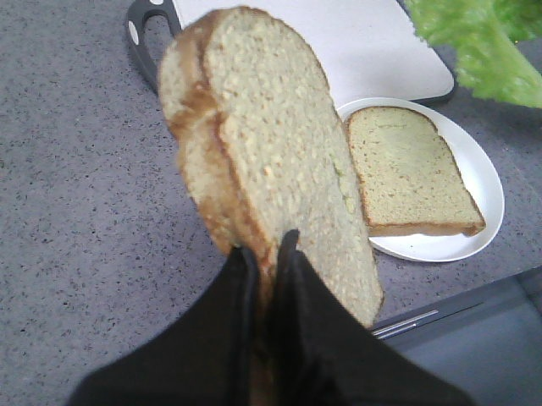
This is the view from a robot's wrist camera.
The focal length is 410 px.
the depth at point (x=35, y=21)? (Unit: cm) Maybe 43.7 cm.
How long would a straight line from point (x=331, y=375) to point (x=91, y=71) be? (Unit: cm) They're about 42.1 cm apart.
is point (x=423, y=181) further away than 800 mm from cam nope
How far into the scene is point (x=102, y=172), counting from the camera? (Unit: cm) It's 35.3 cm away.
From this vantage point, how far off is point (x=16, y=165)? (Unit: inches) That's 13.5 in.
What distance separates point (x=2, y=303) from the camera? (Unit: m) Looks like 0.284 m.
